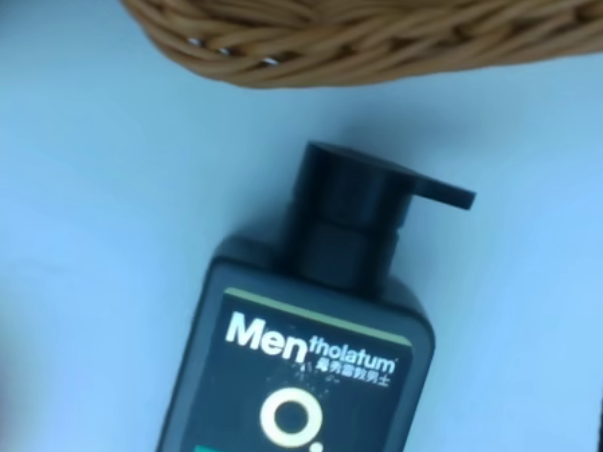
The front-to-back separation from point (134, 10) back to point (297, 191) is 4.3 centimetres.
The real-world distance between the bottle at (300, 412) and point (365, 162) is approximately 6.7 centimetres.
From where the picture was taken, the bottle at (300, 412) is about 21.4 centimetres away.
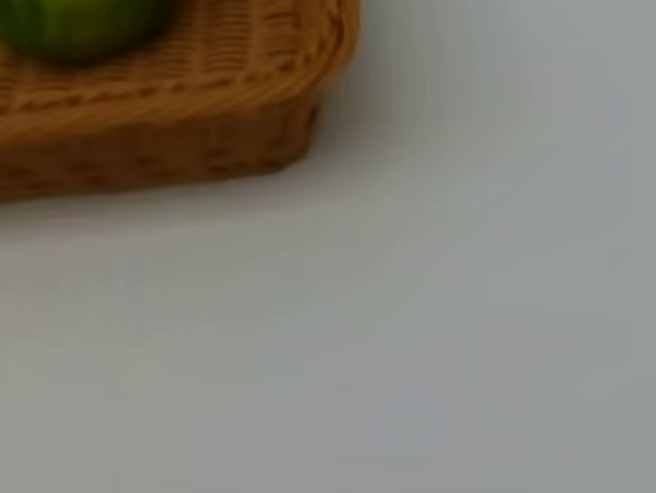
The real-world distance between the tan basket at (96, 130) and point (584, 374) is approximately 19.1 centimetres.
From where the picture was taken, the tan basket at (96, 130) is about 49.8 centimetres away.
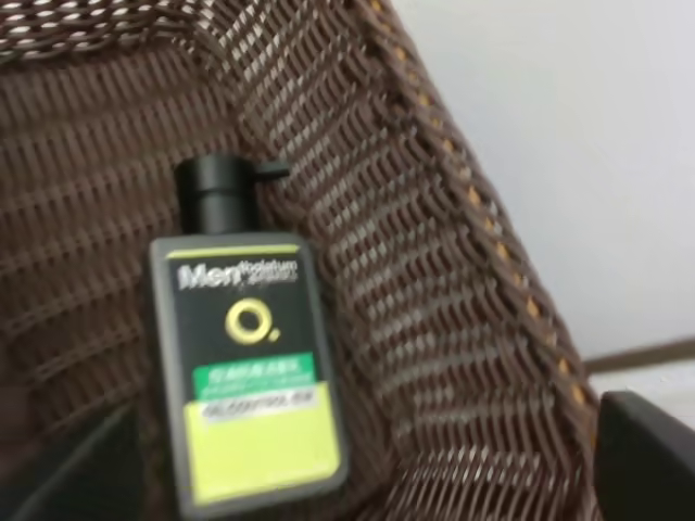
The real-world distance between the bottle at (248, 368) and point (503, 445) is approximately 10.1 centimetres.
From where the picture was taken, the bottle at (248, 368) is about 23.0 centimetres away.
